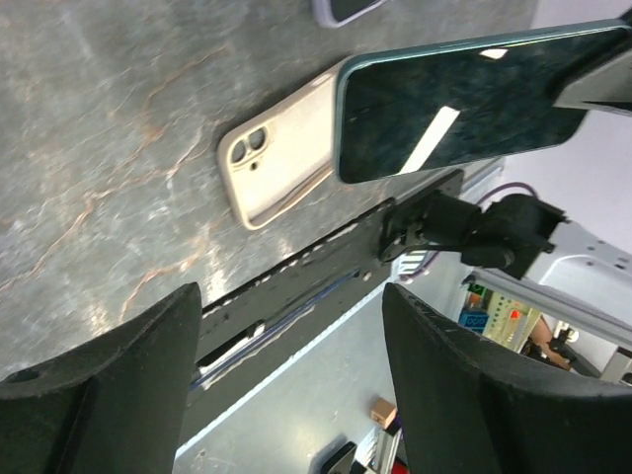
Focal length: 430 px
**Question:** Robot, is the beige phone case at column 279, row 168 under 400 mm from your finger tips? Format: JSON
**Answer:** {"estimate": true}

